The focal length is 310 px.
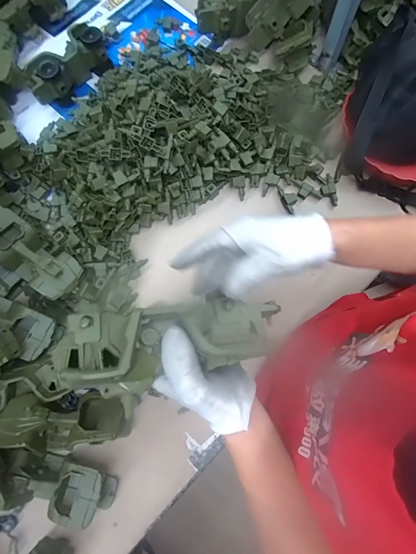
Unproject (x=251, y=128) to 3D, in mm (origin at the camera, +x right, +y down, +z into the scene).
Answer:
(85, -294, 603)

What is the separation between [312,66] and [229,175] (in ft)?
1.12

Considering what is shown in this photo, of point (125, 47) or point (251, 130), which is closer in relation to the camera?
point (251, 130)

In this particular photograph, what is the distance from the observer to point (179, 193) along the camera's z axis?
0.58 meters

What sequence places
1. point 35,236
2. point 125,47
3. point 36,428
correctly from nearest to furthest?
point 36,428, point 35,236, point 125,47

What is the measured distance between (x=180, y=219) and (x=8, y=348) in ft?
1.18

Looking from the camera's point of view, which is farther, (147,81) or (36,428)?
(147,81)

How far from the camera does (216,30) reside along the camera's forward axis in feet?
2.12

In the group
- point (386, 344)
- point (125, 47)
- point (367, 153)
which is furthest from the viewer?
point (125, 47)

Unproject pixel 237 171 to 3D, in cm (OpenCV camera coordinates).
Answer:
(5.6, -20.0, 58.1)

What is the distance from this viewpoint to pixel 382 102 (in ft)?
1.78

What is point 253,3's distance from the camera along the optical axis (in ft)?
2.04

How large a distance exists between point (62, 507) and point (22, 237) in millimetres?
418

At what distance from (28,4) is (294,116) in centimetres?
62.4

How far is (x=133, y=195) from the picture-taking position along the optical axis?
1.828ft

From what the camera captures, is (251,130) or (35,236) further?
(251,130)

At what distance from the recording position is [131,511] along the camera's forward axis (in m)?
0.51

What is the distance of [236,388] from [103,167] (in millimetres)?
468

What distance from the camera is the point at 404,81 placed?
53.0 centimetres

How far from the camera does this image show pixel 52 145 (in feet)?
1.93

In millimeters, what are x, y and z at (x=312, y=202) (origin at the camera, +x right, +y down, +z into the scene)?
(203, -146, 597)

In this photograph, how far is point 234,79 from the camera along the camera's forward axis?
0.65 meters

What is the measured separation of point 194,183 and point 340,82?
37.5 cm
